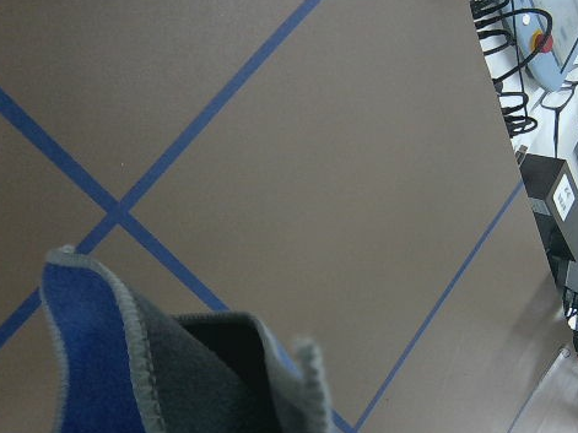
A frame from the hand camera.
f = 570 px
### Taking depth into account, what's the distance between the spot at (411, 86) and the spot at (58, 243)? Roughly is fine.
358 mm.

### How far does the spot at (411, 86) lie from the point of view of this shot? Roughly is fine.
559 mm.

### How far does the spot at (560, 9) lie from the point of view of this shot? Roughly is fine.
860 mm.

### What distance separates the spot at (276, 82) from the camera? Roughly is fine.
450 mm.

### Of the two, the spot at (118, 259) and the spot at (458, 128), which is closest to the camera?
The spot at (118, 259).

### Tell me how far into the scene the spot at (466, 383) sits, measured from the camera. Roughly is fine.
790 mm.

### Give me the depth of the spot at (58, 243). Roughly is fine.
368 mm.

